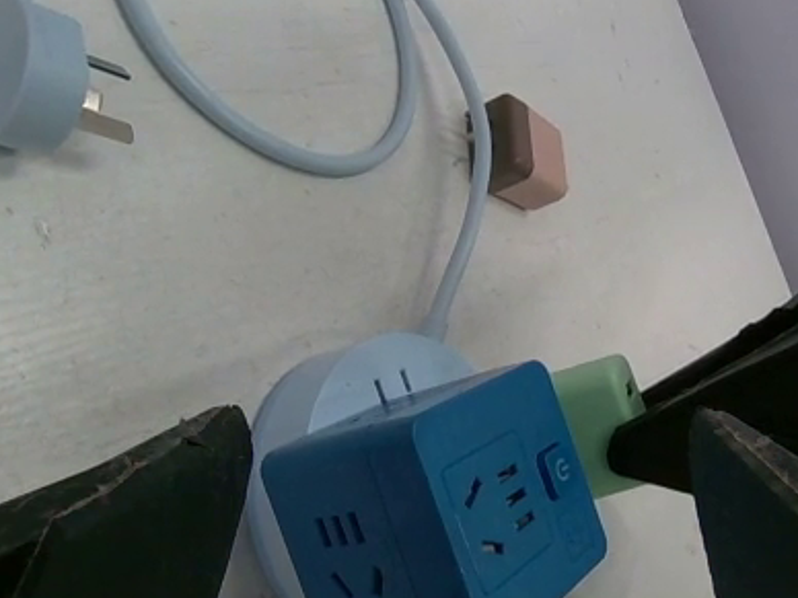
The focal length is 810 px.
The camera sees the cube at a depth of 18.1 centimeters.
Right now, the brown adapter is 24.2 centimeters from the gripper tips.
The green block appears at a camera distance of 25.1 centimeters.
